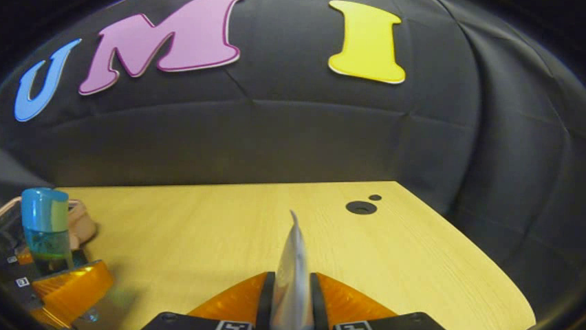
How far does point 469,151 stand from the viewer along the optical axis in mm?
489

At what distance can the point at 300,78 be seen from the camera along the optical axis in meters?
0.378

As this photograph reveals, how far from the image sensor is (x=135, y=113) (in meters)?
0.352

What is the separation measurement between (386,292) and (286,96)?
1.243 ft

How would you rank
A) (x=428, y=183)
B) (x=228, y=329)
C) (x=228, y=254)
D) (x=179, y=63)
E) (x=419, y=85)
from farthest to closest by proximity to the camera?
(x=428, y=183)
(x=419, y=85)
(x=179, y=63)
(x=228, y=254)
(x=228, y=329)

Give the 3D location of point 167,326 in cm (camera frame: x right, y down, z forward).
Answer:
(-4.9, 6.8, 5.1)

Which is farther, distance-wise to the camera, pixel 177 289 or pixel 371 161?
pixel 371 161

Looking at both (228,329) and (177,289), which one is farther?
(177,289)

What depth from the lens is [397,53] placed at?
0.373m

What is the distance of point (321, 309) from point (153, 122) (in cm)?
44.8

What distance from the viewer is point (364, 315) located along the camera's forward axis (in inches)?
2.94

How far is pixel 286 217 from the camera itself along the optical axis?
0.344 m

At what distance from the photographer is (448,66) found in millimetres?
392

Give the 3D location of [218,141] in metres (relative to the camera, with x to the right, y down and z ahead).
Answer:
(-0.146, -0.054, 0.413)

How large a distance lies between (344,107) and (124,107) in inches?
17.66

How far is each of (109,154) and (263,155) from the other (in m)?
0.374

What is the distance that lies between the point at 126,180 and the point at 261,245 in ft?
1.338

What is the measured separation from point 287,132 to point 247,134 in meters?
0.076

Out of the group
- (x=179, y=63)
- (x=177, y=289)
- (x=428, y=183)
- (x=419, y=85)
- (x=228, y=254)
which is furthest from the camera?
(x=428, y=183)

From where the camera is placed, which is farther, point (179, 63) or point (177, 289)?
point (179, 63)

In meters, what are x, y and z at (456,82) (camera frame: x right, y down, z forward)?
(0.416, -0.261, 0.410)

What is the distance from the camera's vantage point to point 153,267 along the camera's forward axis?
0.207 m

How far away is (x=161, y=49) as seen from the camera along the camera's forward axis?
1.003 feet
